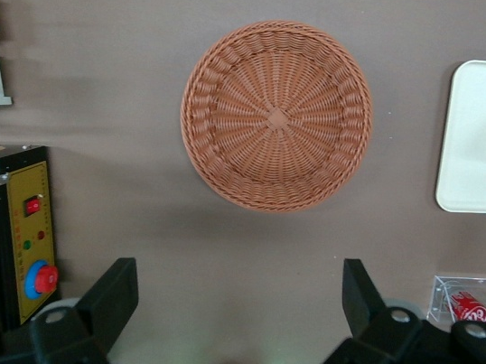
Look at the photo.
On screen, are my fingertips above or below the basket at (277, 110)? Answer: below
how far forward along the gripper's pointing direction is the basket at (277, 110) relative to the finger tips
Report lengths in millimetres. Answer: 426
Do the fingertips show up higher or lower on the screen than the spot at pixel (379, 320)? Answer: higher
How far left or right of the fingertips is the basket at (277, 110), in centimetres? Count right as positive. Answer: +2.9
